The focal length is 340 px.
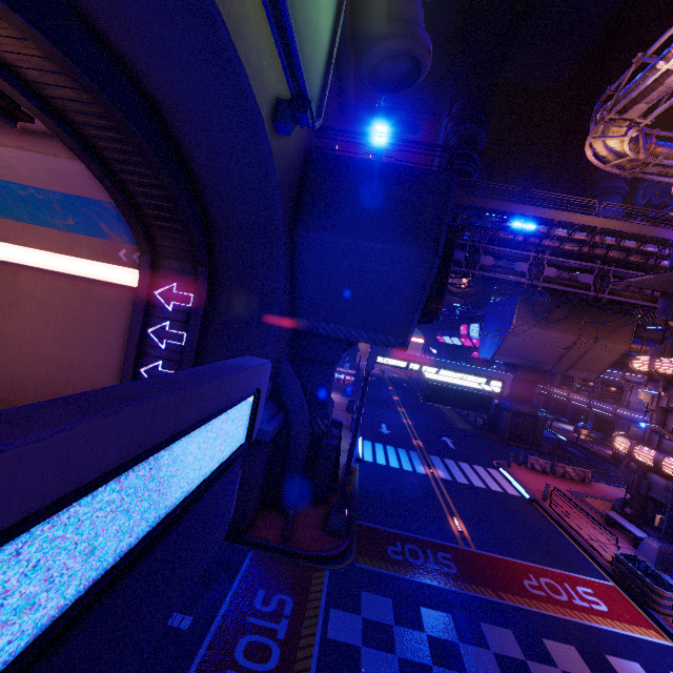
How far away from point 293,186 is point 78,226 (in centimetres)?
792

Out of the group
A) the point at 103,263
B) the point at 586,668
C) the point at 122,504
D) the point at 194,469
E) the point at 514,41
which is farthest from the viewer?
the point at 514,41

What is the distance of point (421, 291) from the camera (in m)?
12.2

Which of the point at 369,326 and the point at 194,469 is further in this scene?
the point at 369,326

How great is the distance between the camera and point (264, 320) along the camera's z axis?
11867mm

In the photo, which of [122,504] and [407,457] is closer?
[122,504]

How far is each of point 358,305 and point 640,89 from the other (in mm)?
20718

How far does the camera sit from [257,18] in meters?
6.12

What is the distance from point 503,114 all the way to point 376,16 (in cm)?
8294

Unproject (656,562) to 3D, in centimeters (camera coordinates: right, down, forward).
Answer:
(1411, 994, 1483)

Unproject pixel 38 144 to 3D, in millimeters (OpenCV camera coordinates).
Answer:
(-8368, -5387, 9445)

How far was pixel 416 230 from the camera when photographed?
36.4ft

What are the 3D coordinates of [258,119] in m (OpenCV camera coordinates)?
(-1.69, -4.69, 7.27)

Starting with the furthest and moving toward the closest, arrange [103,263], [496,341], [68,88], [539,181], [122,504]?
[539,181] → [496,341] → [103,263] → [68,88] → [122,504]

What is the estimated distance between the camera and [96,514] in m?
1.42

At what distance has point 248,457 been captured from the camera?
37.9 ft

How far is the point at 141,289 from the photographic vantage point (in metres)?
11.9

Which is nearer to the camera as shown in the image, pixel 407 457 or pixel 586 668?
pixel 586 668

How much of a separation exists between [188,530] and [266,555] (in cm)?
1077

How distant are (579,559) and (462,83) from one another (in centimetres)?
7601

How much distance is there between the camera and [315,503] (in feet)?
48.0

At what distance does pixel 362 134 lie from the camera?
462 inches

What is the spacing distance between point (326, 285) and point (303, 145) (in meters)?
4.70
